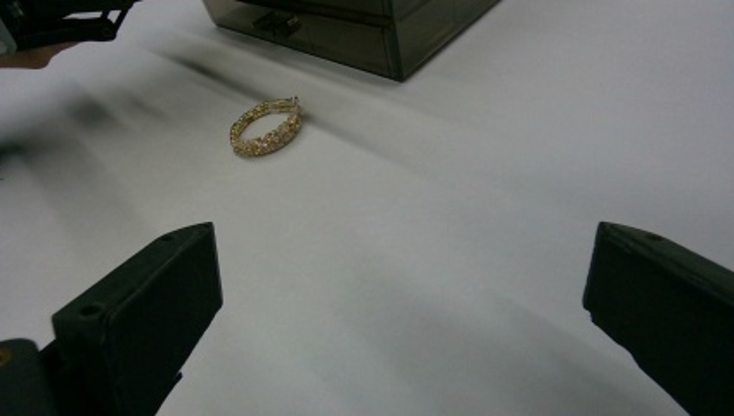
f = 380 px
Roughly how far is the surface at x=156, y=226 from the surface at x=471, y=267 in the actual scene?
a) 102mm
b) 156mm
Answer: b
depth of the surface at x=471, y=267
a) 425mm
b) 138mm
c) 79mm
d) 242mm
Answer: b
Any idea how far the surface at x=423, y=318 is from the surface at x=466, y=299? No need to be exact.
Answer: 17mm.
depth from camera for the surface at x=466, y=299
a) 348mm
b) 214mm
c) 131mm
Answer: c
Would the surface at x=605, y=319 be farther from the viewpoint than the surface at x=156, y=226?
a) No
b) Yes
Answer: a
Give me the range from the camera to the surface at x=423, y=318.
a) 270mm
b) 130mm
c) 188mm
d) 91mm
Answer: b
